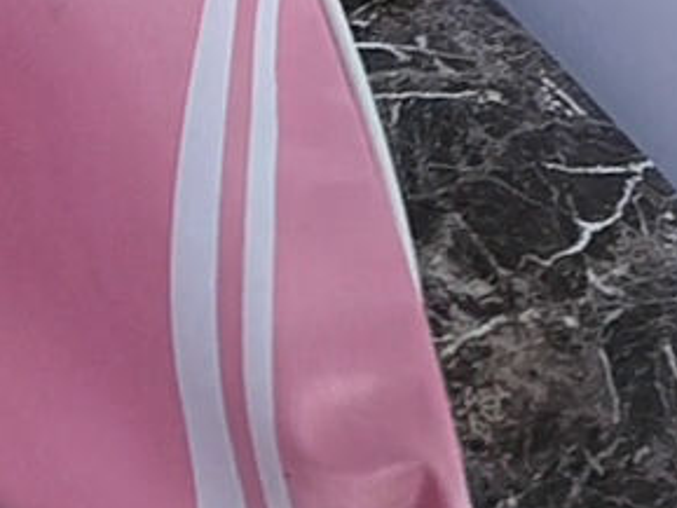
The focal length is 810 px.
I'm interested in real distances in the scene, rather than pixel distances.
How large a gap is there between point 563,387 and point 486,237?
85mm

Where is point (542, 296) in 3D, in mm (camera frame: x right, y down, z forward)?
(97, 20, 374)

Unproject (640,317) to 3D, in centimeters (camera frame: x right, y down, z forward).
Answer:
(15.8, 3.2, 40.0)

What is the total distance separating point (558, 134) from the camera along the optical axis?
486 mm

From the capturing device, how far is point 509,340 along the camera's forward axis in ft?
1.13

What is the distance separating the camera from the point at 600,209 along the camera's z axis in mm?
450

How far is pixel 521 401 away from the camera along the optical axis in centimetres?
32.4

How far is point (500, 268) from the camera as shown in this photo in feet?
1.23

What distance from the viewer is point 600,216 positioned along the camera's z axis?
0.45 meters

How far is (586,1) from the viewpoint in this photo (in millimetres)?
611

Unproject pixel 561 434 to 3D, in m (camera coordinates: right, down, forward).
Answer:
(0.093, 0.076, 0.322)

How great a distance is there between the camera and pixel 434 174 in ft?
1.31

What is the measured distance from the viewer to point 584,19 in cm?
61.6
